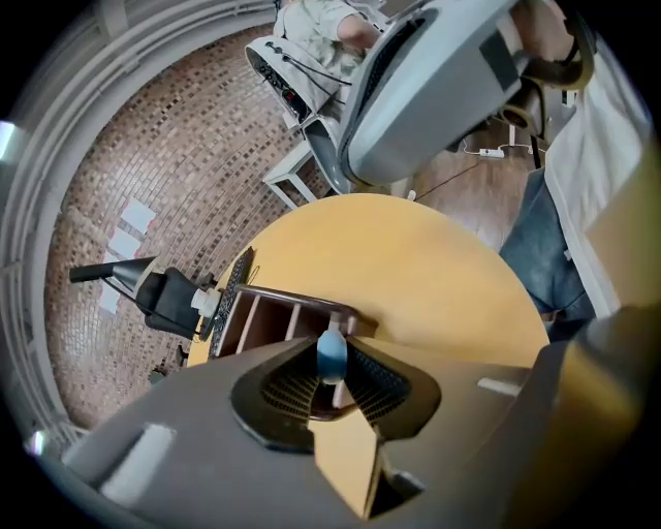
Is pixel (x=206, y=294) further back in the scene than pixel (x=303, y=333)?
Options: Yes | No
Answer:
Yes
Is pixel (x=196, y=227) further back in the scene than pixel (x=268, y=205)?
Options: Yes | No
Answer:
No
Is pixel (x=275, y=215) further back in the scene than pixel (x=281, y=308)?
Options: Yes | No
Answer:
Yes
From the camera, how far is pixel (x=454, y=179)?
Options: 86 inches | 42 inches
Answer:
42 inches
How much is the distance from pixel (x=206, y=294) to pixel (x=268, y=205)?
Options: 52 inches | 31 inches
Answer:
52 inches
